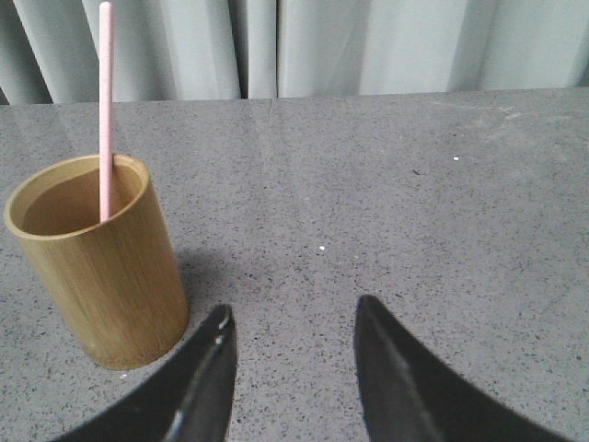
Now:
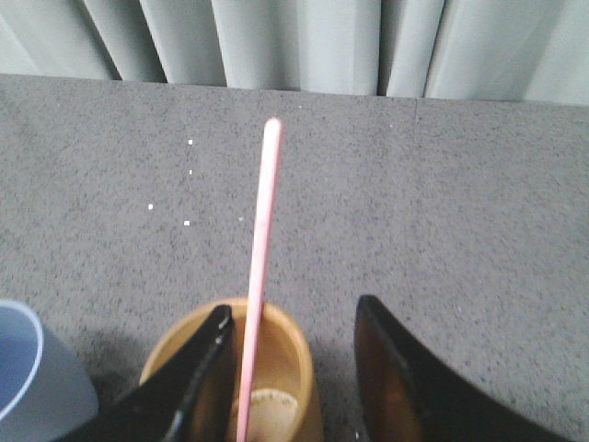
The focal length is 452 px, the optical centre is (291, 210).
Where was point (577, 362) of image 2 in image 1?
[389, 240]
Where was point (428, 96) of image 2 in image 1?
[280, 96]
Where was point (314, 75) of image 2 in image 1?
[185, 85]
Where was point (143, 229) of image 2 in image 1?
hidden
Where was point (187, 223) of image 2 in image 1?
hidden
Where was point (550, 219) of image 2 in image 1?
[371, 160]
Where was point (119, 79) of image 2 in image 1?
[6, 104]
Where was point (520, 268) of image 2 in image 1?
[348, 191]
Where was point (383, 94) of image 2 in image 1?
[245, 97]
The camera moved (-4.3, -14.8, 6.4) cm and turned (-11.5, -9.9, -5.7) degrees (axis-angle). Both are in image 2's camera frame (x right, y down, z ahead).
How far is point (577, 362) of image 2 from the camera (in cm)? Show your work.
In image 1: (389, 240)
Lens distortion: small
With the camera's turn undone = (389, 240) rotated by (11.5, 9.9, 5.7) degrees = (477, 162)
Parallax in y = 162 − 362 = -200 px
Pixels from centre = 162 − 210 = -48 px
Depth = (focal length × move down − pixels from centre × move ahead) ÷ parallax = (452 × (-14.8) − (-48) × 6.4) ÷ (-200) = (-6689.6 − (-307.2)) ÷ (-200) = -6382.4 ÷ (-200) = 31.9 cm
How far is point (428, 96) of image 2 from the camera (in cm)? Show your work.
In image 1: (280, 96)
Lens distortion: small
With the camera's turn undone = (280, 96) rotated by (11.5, 9.9, 5.7) degrees = (378, -6)
Parallax in y = -6 − 96 = -102 px
Pixels from centre = -6 − 210 = -216 px
Depth = (focal length × move down − pixels from centre × move ahead) ÷ parallax = (452 × (-14.8) − (-216) × 6.4) ÷ (-102) = (-6689.6 − (-1382.4)) ÷ (-102) = -5307.2 ÷ (-102) = 52.0 cm
